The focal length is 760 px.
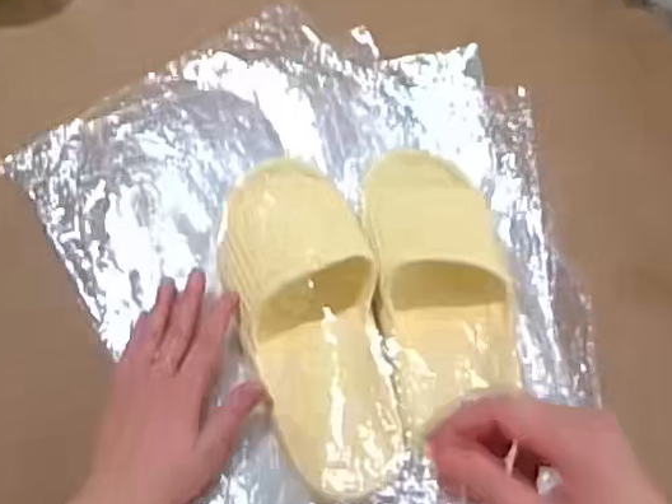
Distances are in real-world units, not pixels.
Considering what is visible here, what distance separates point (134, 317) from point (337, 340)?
17.3 centimetres

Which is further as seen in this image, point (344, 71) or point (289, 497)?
point (344, 71)

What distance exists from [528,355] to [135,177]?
0.344 metres

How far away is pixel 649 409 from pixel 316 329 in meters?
0.296

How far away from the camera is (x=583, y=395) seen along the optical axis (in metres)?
0.587

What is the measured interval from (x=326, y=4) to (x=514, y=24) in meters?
0.180

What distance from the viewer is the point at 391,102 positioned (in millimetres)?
673

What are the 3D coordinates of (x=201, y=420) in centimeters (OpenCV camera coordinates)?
(-9.2, 11.5, 52.1)

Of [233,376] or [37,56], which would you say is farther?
[37,56]

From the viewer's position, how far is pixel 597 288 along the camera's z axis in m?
0.653

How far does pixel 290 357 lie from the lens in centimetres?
52.7

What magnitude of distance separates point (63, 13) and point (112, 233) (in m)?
0.256

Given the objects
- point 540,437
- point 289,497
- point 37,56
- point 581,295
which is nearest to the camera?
point 540,437

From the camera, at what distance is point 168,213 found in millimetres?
615

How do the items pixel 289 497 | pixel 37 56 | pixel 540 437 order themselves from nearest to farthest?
pixel 540 437, pixel 289 497, pixel 37 56

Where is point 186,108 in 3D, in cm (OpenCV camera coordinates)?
(-13.0, -12.4, 65.2)

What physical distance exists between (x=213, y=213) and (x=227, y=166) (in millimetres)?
46

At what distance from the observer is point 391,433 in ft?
1.563

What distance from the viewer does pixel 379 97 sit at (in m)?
0.675

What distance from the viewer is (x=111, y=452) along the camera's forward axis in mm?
509

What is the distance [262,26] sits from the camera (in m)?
0.681

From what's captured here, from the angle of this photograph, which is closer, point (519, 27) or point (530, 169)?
point (530, 169)

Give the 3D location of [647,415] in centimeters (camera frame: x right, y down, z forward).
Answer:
(24.8, 13.0, 63.0)
